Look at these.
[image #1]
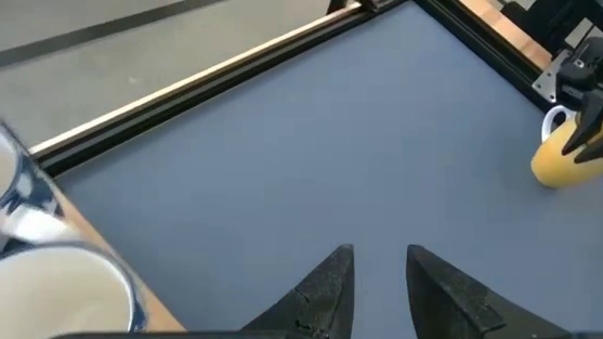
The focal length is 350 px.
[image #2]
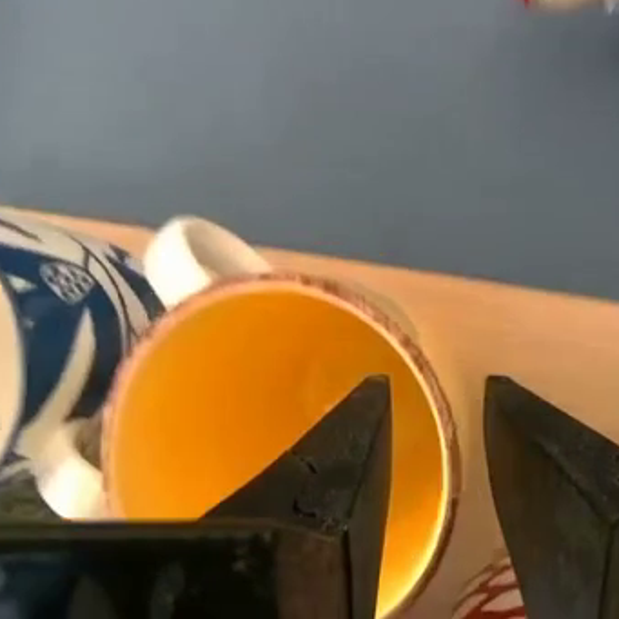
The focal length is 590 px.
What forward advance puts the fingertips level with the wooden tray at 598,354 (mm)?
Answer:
100
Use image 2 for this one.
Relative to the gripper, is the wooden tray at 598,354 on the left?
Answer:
nope
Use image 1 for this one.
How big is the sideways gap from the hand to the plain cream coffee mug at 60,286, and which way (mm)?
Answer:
left 167
